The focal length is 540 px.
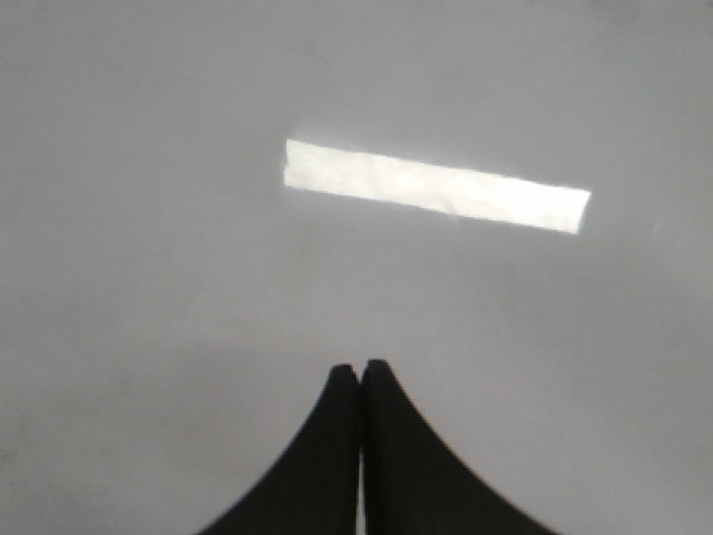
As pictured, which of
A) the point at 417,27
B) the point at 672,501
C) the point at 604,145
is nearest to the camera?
the point at 672,501

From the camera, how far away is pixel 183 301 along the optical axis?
0.670ft

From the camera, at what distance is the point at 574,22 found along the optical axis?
0.243m

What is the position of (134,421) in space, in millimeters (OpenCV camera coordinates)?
(-79, 58, 191)

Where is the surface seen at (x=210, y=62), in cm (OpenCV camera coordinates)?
(-6.6, -8.4, 23.9)

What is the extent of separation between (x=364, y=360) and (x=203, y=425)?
2.38 inches

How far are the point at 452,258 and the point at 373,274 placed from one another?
0.031m

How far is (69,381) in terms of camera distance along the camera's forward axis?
195 mm

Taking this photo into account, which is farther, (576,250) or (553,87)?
(553,87)

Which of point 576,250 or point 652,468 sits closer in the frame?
point 652,468

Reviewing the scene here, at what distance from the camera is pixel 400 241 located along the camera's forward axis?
212 millimetres

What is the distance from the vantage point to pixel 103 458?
0.188 meters

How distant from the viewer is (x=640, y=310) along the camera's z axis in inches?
8.02

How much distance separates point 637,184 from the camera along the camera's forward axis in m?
0.219

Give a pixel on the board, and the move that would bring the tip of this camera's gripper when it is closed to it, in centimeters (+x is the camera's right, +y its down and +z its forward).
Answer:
[168, 280], offset (-7.3, -2.3, 9.0)

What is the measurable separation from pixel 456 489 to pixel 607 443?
145 mm

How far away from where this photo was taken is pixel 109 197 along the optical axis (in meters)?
0.218

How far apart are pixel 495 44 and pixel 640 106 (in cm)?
6.6
